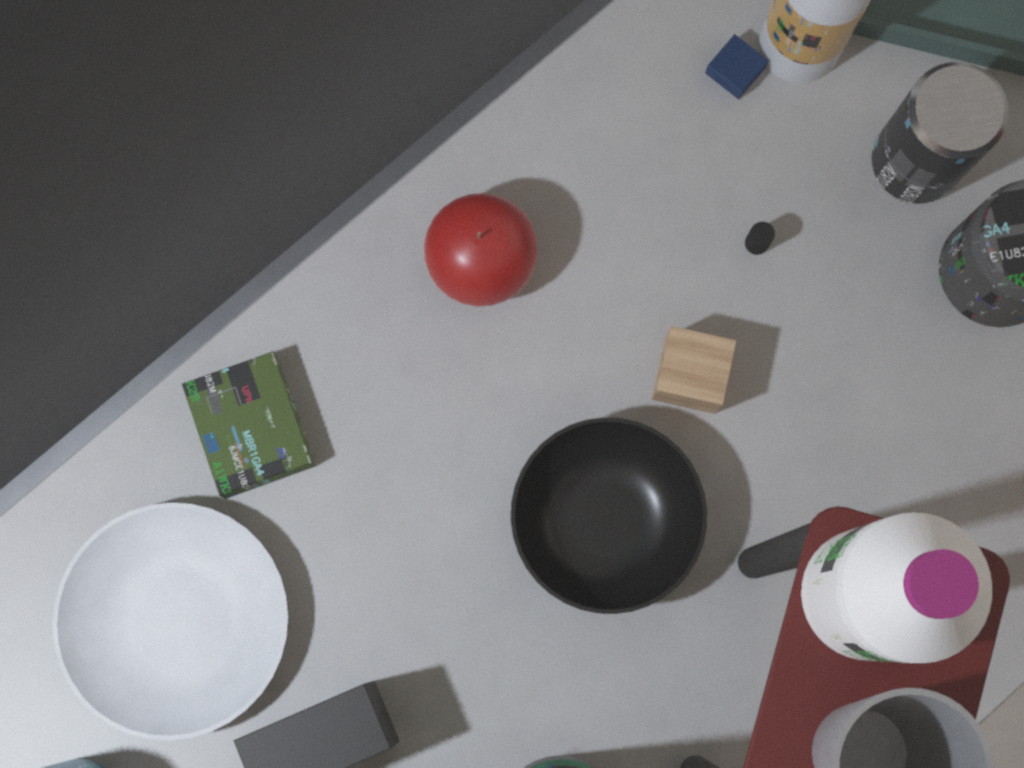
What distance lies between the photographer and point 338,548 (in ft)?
3.818

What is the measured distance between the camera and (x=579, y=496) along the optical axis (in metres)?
1.165

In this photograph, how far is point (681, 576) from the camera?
43.92 inches

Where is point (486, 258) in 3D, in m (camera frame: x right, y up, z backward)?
(-0.017, 0.085, -1.123)

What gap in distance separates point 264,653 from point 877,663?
1.471 ft

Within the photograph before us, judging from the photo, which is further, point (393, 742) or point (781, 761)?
point (393, 742)

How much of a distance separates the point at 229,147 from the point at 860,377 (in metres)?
0.592

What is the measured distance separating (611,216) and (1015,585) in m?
0.385

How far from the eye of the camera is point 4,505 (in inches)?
69.70

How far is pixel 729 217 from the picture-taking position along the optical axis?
120.0cm

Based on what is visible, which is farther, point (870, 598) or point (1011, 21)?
point (1011, 21)

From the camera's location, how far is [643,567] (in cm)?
115.2

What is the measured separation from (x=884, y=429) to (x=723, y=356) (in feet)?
0.443

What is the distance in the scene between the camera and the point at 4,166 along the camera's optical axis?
1.161 meters

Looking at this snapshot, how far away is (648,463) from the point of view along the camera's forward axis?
3.799 feet

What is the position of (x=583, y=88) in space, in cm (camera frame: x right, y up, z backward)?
(5.2, 21.6, -121.5)

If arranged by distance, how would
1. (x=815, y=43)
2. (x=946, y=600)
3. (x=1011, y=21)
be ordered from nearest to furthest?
(x=946, y=600), (x=815, y=43), (x=1011, y=21)
